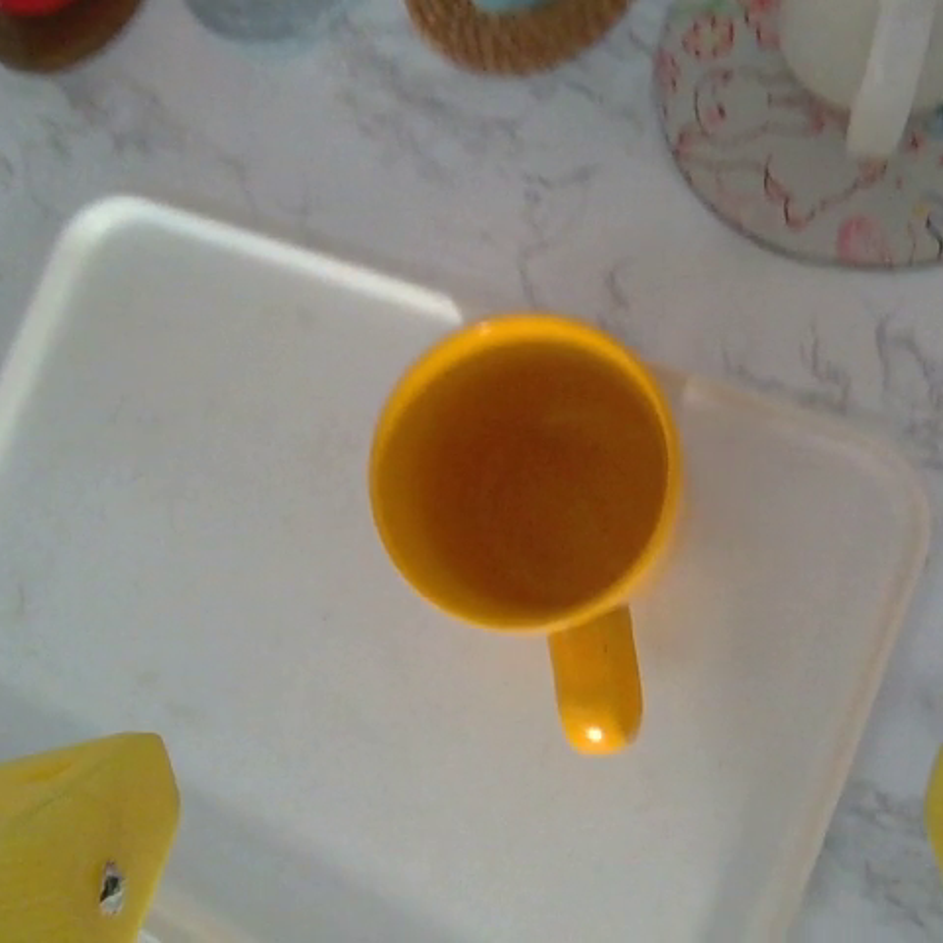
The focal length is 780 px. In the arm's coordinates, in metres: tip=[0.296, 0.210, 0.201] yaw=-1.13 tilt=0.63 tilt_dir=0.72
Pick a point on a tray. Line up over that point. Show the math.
Tray: pixel (156, 558)
Going straight down, the gripper lands at: (641, 686)
Offset right in the picture ≈ -0.208 m
Offset up in the picture ≈ 0.041 m
Picture right, in the arm's axes = (cos(yaw), sin(yaw)) = (cos(-1.13), sin(-1.13)) = (0.427, -0.904)
Picture up, in the arm's axes = (-sin(yaw), cos(yaw)) = (0.904, 0.427)
Move = offset right × picture right + offset up × picture up = -0.208 × (0.427, -0.904) + 0.041 × (0.904, 0.427) = (-0.052, 0.206) m
Goal = tip + move = (0.296, 0.210) + (-0.052, 0.206) = (0.244, 0.416) m
Length of the move = √((-0.052)² + 0.206²) = 0.212 m
Lined up already (within 0.02 m)? 0.212 ≥ 0.02, so no
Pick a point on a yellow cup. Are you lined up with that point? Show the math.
Yellow cup: pixel (527, 452)
Going straight down, the gripper lands at: (641, 686)
Offset right in the picture ≈ -0.046 m
Offset up in the picture ≈ 0.078 m
Picture right, in the arm's axes = (cos(yaw), sin(yaw)) = (cos(-1.13), sin(-1.13)) = (0.427, -0.904)
Picture up, in the arm's axes = (-sin(yaw), cos(yaw)) = (0.904, 0.427)
Move = offset right × picture right + offset up × picture up = -0.046 × (0.427, -0.904) + 0.078 × (0.904, 0.427) = (0.051, 0.075) m
Goal = tip + move = (0.296, 0.210) + (0.051, 0.075) = (0.347, 0.285) m
Length of the move = √(0.051² + 0.075²) = 0.091 m
Lined up (within 0.02 m)? 0.091 ≥ 0.02, so no
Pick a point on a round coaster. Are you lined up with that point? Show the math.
Round coaster: pixel (509, 44)
Going straight down, the gripper lands at: (641, 686)
Offset right in the picture ≈ -0.055 m
Offset up in the picture ≈ 0.253 m
Picture right, in the arm's axes = (cos(yaw), sin(yaw)) = (cos(-1.13), sin(-1.13)) = (0.427, -0.904)
Picture up, in the arm's axes = (-sin(yaw), cos(yaw)) = (0.904, 0.427)
Move = offset right × picture right + offset up × picture up = -0.055 × (0.427, -0.904) + 0.253 × (0.904, 0.427) = (0.205, 0.158) m
Goal = tip + move = (0.296, 0.210) + (0.205, 0.158) = (0.501, 0.368) m
Length of the move = √(0.205² + 0.158²) = 0.259 m
Lined up (within 0.02 m)? 0.259 ≥ 0.02, so no
